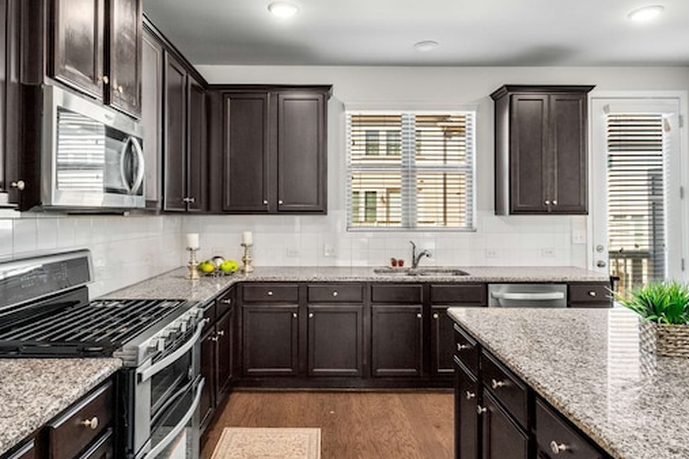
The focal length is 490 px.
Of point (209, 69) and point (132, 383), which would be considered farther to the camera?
point (209, 69)

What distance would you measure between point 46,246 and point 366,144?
287cm

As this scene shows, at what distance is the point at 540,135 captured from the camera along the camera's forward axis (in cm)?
413

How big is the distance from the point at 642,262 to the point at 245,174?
368cm

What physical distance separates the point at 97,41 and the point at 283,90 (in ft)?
7.39

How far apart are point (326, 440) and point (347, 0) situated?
274cm

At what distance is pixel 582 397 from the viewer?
1.28 meters

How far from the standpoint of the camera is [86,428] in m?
1.47

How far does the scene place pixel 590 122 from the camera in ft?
14.9

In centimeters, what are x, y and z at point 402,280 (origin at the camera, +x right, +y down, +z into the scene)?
(44, 39, 381)

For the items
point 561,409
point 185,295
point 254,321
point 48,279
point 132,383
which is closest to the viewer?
point 561,409

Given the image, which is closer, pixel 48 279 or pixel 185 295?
pixel 48 279

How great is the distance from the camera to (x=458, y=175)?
180 inches

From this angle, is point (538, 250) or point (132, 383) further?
point (538, 250)

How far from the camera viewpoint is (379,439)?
10.1ft

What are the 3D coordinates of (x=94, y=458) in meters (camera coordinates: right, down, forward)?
(-0.77, 0.70, 1.52)

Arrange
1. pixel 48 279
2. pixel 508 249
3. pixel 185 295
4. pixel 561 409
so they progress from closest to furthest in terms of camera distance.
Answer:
pixel 561 409
pixel 48 279
pixel 185 295
pixel 508 249

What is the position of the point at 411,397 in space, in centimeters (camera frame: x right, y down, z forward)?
(50, 126, 379)

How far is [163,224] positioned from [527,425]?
3.20 m

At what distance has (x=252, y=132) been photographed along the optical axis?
4072 mm

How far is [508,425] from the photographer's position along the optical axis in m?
1.71

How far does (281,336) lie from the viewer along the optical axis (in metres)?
3.82

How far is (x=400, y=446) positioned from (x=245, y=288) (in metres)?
1.59
